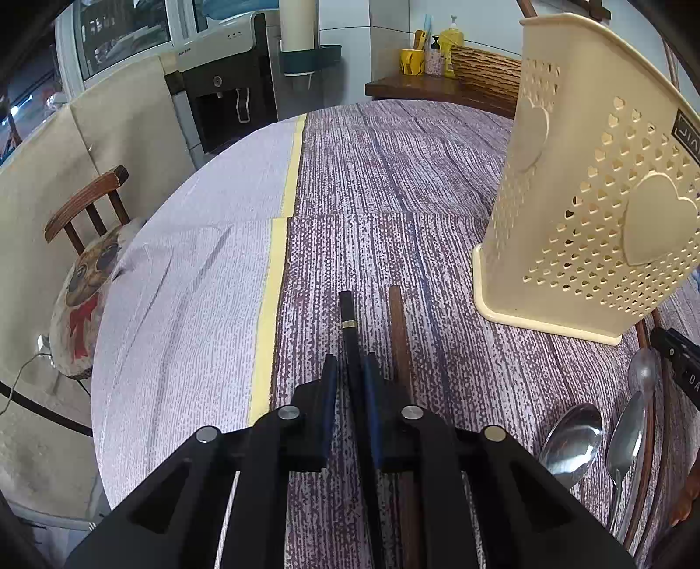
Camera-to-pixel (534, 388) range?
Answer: Approximately 113mm.
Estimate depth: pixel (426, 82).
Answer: Approximately 593mm.
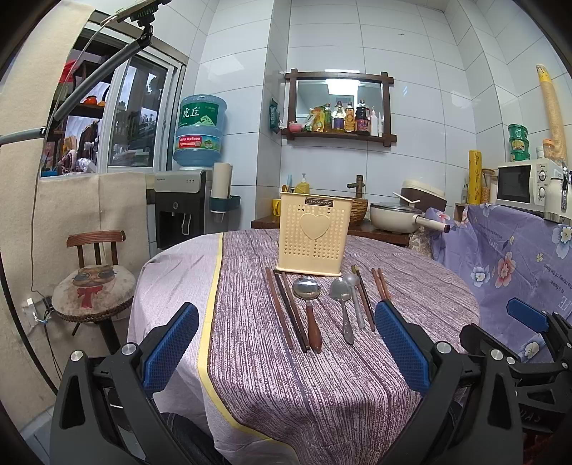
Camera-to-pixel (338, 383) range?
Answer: Approximately 170mm.
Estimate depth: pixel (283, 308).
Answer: Approximately 309mm.
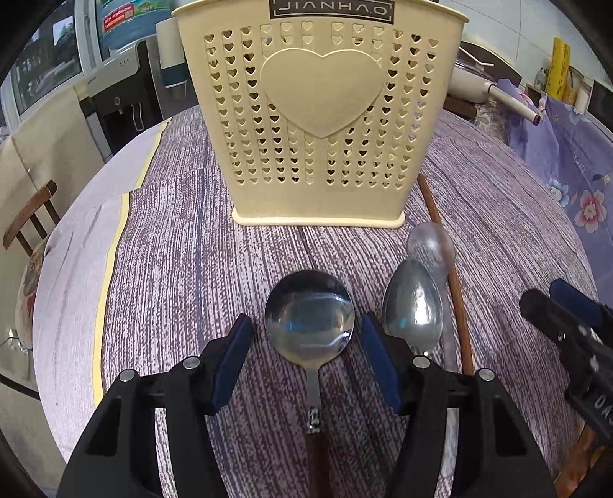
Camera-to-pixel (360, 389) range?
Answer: Approximately 103mm.
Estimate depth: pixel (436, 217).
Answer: Approximately 170mm.
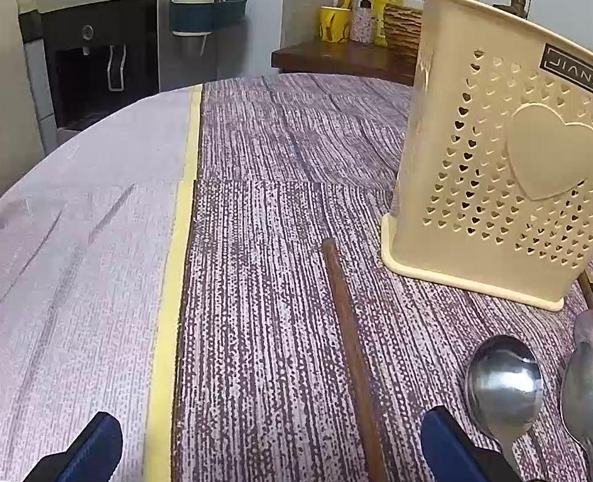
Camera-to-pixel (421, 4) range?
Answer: Approximately 968mm.
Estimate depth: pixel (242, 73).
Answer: Approximately 895mm.
